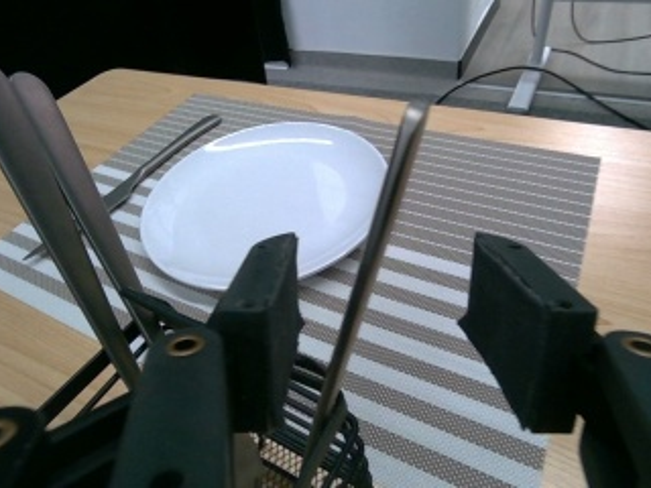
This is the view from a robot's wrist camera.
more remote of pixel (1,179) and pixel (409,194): pixel (1,179)
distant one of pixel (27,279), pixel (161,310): pixel (27,279)
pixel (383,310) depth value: 28.4 centimeters
